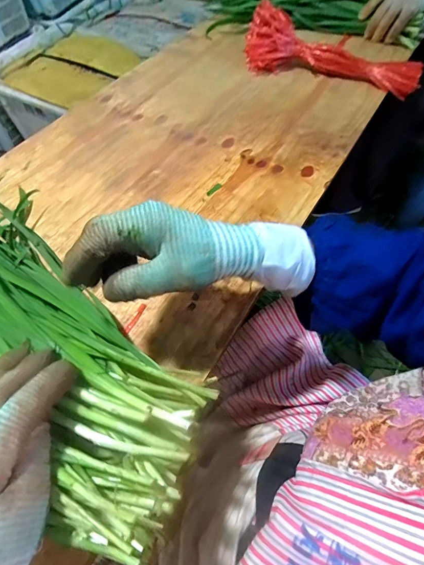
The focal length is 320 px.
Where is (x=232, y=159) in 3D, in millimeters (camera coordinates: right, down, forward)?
(32, -187, 499)

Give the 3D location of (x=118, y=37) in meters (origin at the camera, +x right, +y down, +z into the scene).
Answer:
(-0.381, -0.993, 1.341)

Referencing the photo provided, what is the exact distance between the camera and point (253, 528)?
265 millimetres

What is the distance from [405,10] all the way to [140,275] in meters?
0.824

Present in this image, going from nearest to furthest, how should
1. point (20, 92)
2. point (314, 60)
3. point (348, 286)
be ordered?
point (348, 286) → point (314, 60) → point (20, 92)

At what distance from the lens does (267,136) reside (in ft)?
1.769

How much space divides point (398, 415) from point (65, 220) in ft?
1.383

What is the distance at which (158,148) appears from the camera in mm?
513

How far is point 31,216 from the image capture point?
43.6cm

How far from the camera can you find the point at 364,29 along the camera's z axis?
2.415 ft

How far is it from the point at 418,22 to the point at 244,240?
0.746 metres

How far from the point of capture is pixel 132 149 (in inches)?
20.26

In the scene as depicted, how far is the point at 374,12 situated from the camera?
0.710 meters

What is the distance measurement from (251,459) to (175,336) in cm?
15.4

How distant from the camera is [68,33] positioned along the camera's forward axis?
4.291 ft

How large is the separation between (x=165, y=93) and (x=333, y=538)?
0.659 metres

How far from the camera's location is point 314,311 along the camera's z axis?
0.986ft

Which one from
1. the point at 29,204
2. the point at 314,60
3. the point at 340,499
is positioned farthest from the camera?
the point at 314,60

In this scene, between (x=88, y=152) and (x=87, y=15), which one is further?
(x=87, y=15)

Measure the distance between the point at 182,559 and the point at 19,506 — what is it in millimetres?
227

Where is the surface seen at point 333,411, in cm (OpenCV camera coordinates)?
(10.2, 10.9, 26.7)

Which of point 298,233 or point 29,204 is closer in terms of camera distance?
point 298,233

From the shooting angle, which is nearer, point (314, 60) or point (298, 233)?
point (298, 233)
